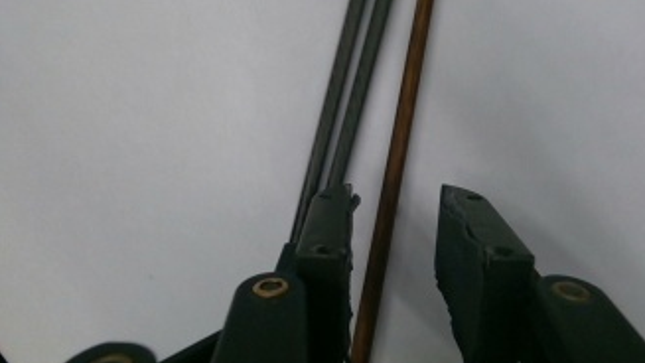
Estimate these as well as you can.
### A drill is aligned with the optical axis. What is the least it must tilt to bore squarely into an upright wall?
79°

